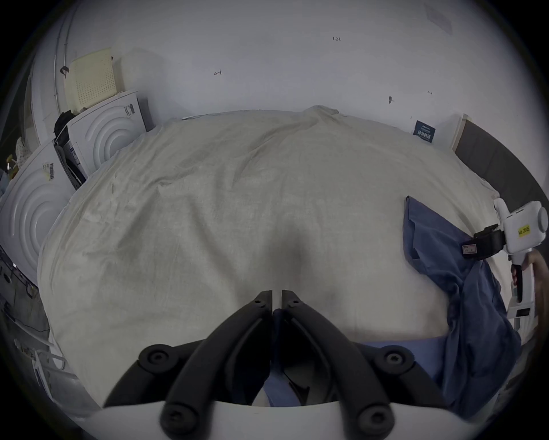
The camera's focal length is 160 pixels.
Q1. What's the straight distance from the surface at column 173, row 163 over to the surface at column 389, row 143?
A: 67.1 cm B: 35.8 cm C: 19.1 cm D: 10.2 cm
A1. A

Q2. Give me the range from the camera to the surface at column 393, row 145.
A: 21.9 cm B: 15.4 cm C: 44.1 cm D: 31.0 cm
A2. C

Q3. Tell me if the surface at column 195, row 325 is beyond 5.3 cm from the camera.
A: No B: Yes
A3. B

